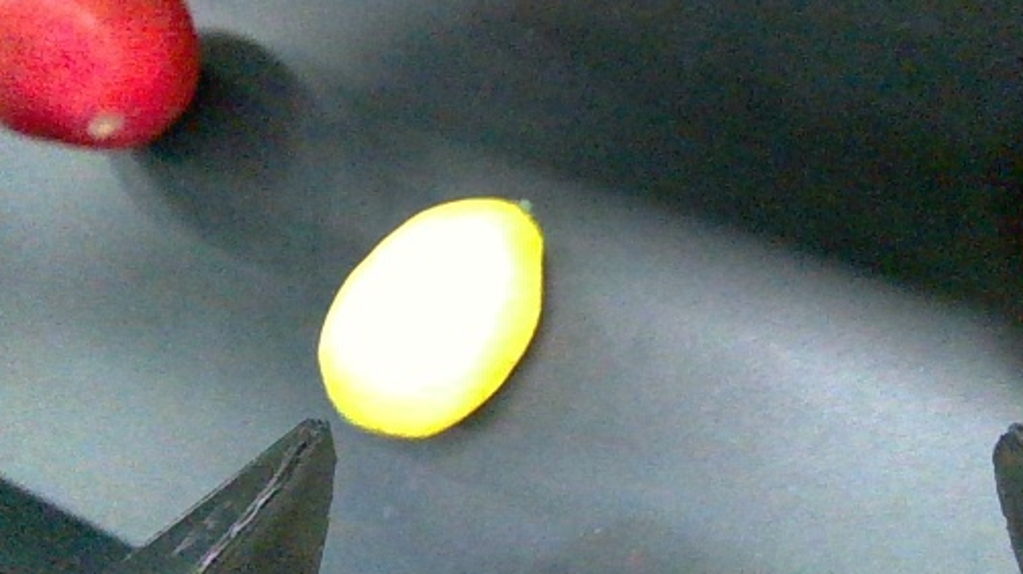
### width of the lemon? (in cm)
~5.6 cm

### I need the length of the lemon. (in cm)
~8.1 cm

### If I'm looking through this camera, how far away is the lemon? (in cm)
~23.6 cm

